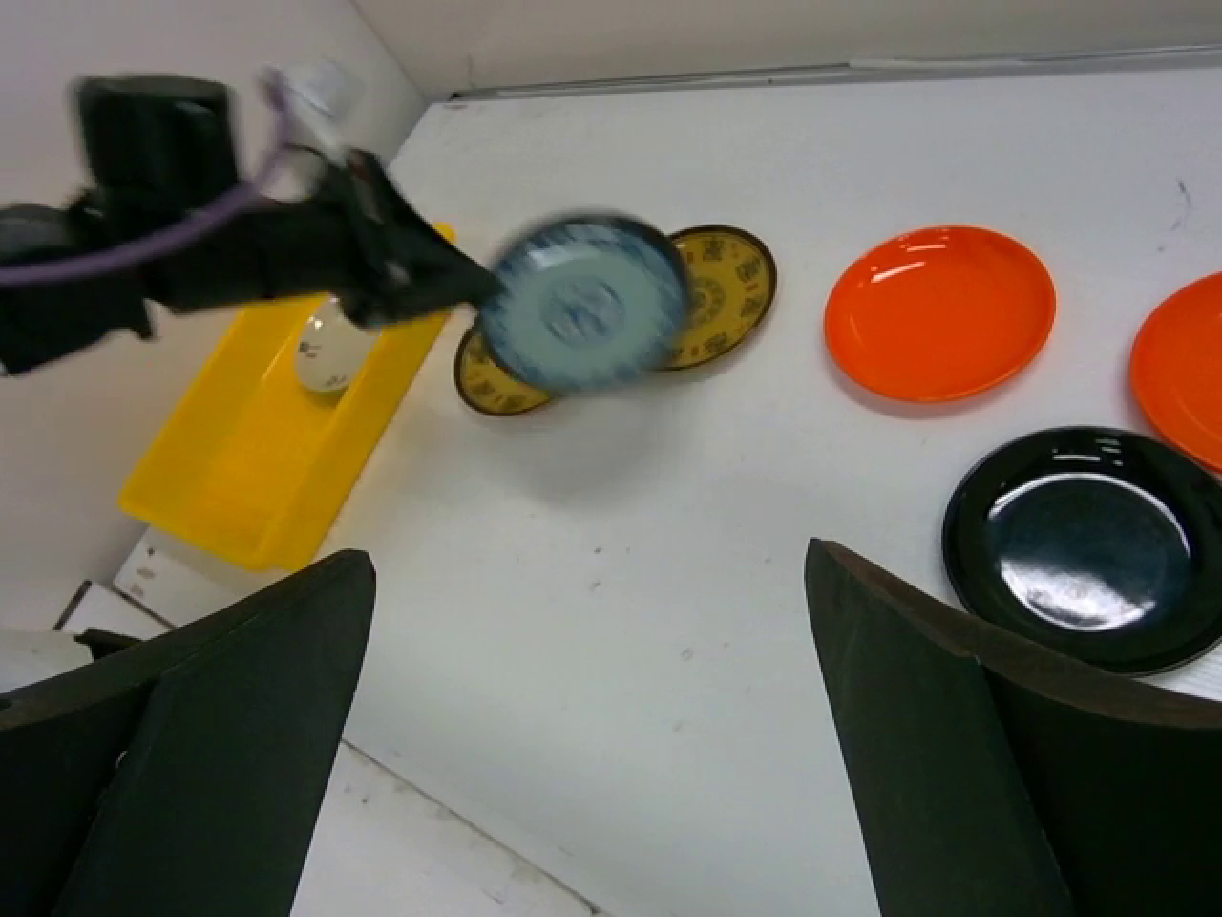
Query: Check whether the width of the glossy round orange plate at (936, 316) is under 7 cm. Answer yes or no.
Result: No
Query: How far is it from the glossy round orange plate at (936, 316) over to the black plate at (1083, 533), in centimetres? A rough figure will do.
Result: 18
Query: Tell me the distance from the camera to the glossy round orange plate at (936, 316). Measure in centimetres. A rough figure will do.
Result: 54
